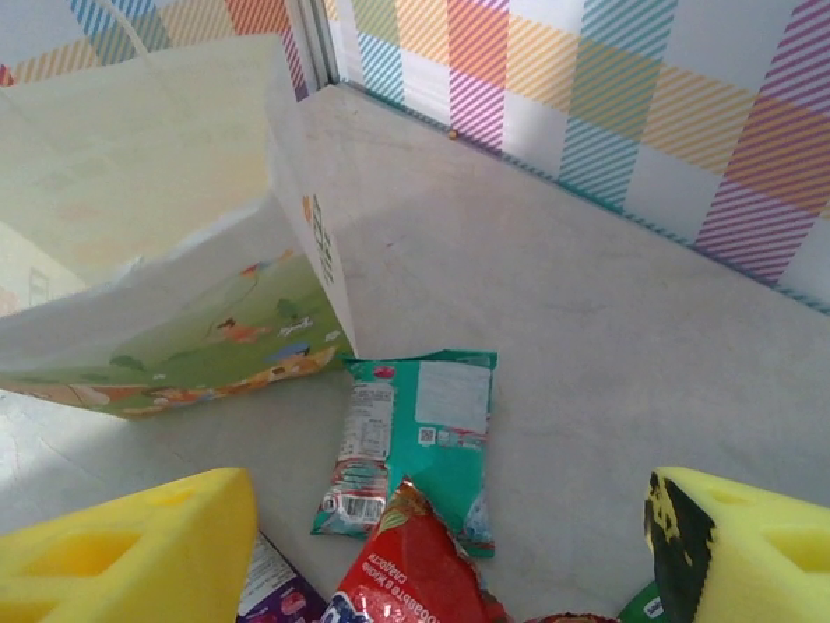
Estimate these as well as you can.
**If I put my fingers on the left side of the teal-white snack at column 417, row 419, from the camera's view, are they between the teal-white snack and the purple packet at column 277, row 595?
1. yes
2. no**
1. yes

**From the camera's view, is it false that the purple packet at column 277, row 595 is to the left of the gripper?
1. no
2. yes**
1. no

